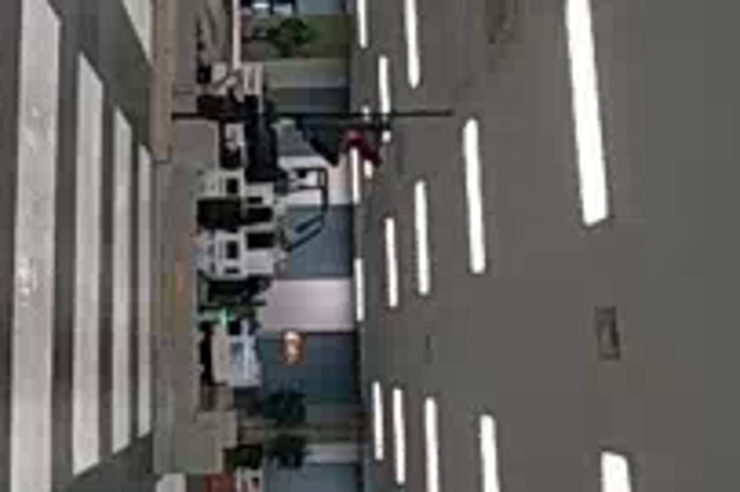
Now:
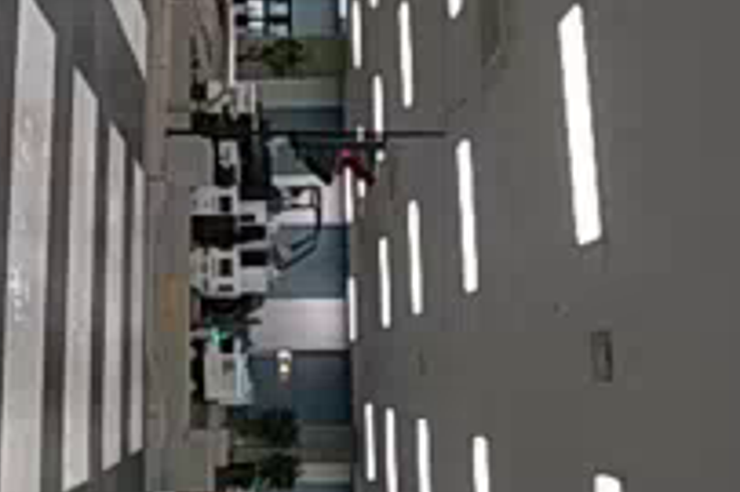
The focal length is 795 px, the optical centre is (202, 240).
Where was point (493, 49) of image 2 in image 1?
[501, 25]
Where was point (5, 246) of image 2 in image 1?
[13, 233]
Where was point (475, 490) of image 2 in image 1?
[483, 468]
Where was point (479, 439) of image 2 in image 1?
[486, 417]
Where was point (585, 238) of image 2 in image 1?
[591, 218]
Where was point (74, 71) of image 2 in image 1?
[79, 57]
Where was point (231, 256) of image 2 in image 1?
[237, 239]
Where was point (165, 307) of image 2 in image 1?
[173, 291]
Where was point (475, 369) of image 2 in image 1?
[483, 349]
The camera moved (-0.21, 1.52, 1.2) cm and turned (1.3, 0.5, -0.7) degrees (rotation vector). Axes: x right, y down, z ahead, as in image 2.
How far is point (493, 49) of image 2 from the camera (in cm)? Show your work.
In image 1: (501, 25)
Lens distortion: small
Without the rotation = (501, 25) rotated by (-1.3, -0.5, 0.7) degrees = (494, 48)
Disparity in x = 494 - 493 = 1 px, too small to triangulate
Depth by eye ~ 583.5 cm
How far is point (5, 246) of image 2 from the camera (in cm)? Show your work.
In image 1: (13, 233)
Lens distortion: small
Without the rotation = (13, 233) rotated by (-1.3, -0.5, 0.7) degrees = (6, 249)
Disparity in y = 249 - 246 = 3 px, too small to triangulate
Depth by eye ~ 316.1 cm
